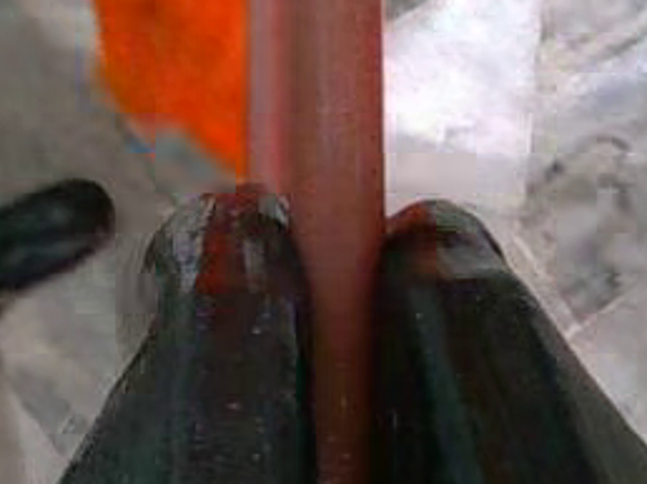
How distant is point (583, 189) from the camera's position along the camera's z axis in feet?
2.701

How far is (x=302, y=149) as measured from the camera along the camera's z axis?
9.5 cm

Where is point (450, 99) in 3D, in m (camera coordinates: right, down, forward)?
(0.105, -0.118, 0.848)

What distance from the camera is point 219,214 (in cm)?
8.9

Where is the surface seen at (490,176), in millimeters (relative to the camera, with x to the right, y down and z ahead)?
(134, -53, 827)

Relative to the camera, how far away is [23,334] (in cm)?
78.6

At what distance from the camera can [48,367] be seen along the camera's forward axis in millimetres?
781

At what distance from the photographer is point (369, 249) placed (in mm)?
93

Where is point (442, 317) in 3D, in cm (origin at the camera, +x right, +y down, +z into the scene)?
(0.9, 0.6, 7.7)

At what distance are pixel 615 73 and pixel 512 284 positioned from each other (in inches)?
32.30

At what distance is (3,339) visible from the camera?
0.779 metres

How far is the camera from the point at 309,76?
0.321ft

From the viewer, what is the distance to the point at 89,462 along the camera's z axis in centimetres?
6.7
